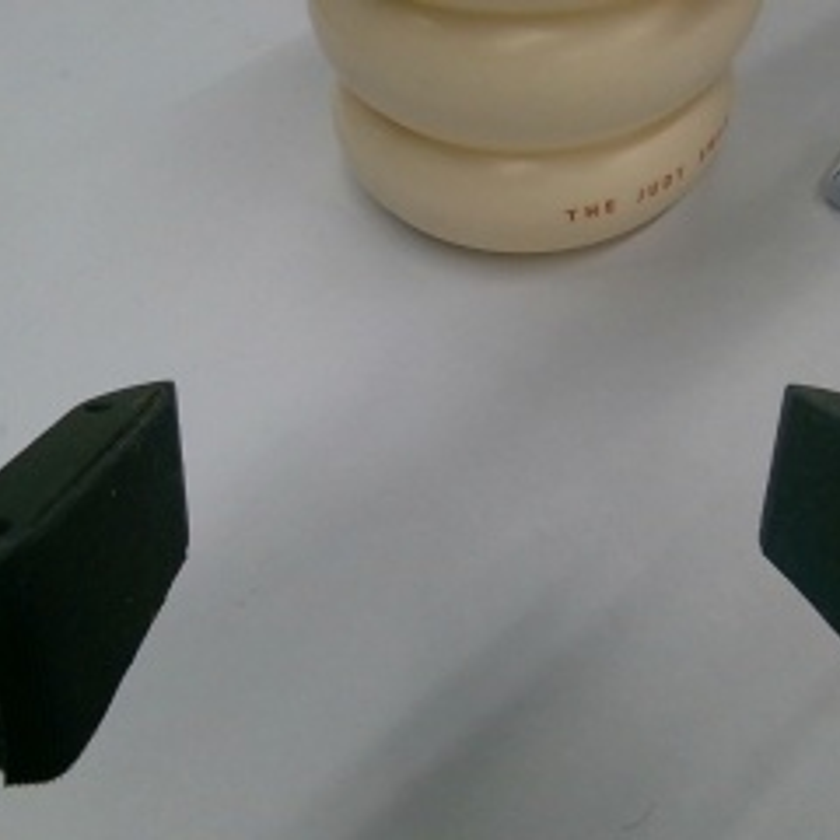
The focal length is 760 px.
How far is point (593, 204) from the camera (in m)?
0.173
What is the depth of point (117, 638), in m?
0.081
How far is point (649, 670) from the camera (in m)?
0.144
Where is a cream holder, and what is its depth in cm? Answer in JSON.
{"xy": [533, 113], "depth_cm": 15.2}
